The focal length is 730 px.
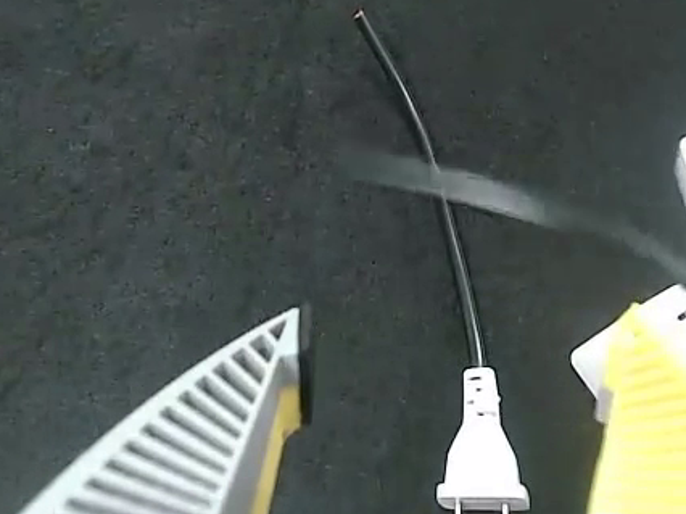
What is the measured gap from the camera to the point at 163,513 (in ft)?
0.281

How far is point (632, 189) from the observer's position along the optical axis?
0.248m

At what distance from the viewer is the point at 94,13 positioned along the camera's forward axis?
0.824ft

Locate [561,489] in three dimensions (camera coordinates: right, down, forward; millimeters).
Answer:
(63, 67, 218)

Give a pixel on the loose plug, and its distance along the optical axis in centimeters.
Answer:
(480, 464), 20.5 centimeters

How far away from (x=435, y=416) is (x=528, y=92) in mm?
117

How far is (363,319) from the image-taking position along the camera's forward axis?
228 mm

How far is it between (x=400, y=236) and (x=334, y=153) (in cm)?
3.6

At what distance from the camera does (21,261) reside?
224mm

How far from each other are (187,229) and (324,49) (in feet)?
0.265

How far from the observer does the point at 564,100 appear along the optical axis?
0.839 ft

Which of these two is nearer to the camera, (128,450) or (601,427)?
(128,450)

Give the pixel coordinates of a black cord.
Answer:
(493, 198)

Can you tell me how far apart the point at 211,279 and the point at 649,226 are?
14.5 centimetres

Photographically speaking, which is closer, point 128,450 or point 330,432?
point 128,450

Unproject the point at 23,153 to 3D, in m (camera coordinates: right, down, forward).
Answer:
(-0.102, -0.033, 0.234)

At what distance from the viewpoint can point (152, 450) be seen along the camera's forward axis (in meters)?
0.094

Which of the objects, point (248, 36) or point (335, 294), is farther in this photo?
point (248, 36)

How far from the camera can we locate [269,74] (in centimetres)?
25.0
